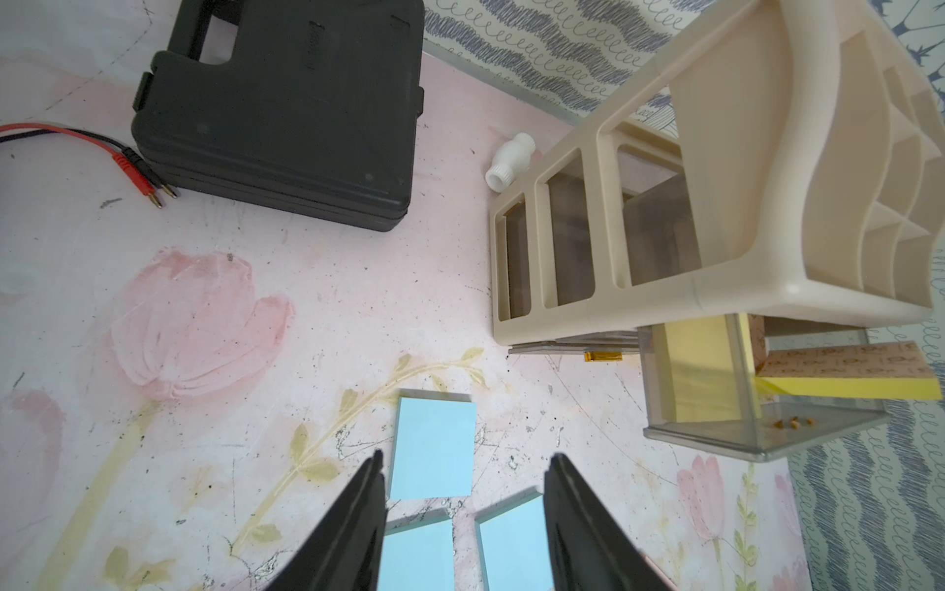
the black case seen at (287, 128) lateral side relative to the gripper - left
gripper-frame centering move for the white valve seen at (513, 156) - right by 2.2 in and up by 1.6 in
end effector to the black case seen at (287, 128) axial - 8.2 in
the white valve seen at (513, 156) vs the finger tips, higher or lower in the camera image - higher
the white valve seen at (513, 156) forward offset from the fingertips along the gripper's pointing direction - 13.7 in
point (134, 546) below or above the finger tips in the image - below
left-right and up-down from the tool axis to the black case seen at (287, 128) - left by 5.3 in and up by 3.0 in
